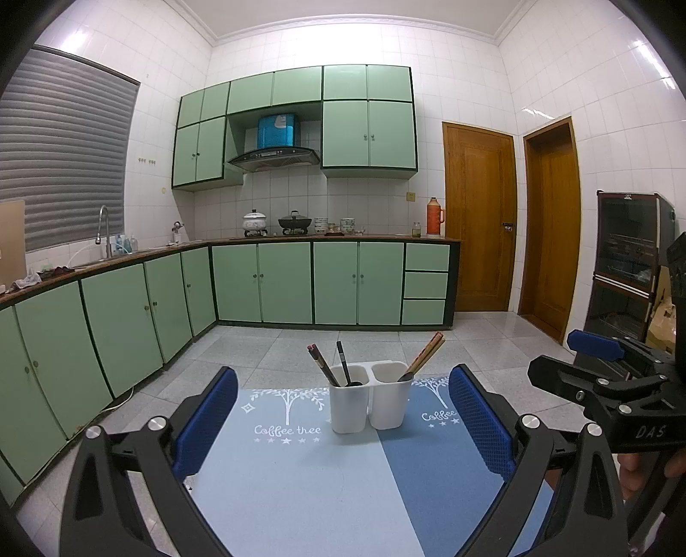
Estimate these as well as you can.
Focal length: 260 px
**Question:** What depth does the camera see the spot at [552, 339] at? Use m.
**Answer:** 1.83

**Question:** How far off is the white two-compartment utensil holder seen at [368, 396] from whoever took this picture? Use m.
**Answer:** 0.44

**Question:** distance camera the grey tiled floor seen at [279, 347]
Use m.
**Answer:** 1.91

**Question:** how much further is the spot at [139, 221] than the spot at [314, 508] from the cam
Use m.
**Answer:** 1.42

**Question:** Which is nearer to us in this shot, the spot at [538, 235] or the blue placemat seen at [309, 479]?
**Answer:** blue placemat seen at [309, 479]

